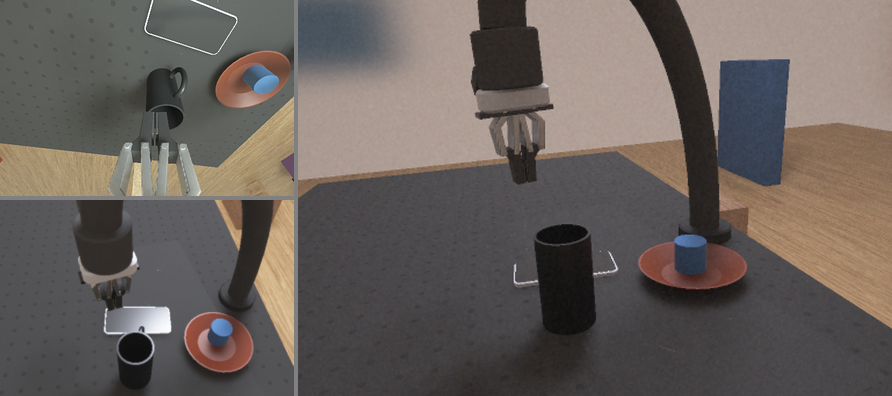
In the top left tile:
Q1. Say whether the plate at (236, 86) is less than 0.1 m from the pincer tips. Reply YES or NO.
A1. NO.

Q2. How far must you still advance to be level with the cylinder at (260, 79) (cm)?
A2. 12.6 cm.

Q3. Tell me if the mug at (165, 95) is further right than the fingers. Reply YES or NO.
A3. YES.

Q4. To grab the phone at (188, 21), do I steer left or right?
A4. Hmm, right.

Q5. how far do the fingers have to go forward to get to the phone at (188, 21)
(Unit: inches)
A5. 6.4 in ahead.

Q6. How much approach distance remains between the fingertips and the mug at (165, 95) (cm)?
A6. About 7.5 cm.

